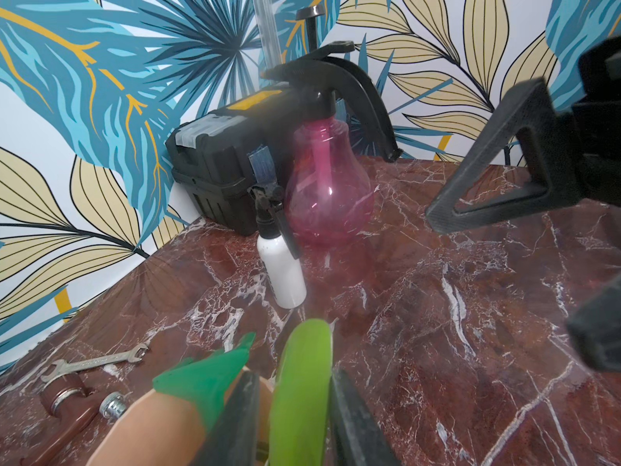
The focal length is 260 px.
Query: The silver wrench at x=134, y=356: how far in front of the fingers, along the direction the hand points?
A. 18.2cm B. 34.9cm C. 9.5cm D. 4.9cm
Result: A. 18.2cm
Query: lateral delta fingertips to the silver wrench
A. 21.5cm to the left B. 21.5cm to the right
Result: A. 21.5cm to the left
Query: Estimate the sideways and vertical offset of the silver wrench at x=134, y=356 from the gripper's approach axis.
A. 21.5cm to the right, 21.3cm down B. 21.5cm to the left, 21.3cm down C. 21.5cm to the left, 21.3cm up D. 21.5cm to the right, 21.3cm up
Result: B. 21.5cm to the left, 21.3cm down
